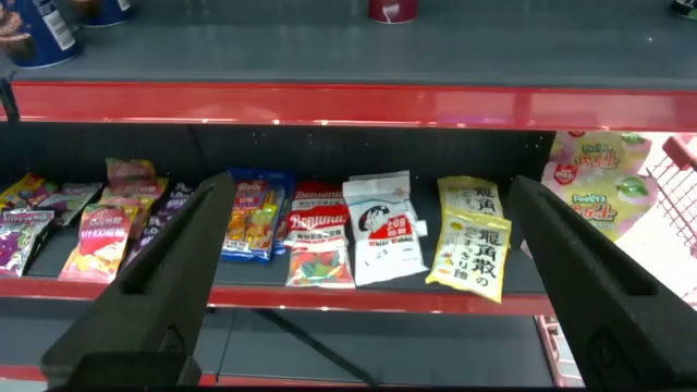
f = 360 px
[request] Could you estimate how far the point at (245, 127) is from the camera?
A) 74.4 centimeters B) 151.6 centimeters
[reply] A)
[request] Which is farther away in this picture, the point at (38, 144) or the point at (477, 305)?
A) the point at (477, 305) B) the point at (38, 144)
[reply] B)
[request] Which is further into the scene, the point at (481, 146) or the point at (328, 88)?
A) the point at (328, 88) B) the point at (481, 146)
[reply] B)
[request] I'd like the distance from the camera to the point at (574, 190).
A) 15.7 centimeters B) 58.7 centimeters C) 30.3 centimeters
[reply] B)
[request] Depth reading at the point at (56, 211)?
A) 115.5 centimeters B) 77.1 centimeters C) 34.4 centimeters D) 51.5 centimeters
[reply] B)
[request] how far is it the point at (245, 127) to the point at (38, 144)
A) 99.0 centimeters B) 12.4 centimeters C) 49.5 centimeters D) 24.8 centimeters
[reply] C)
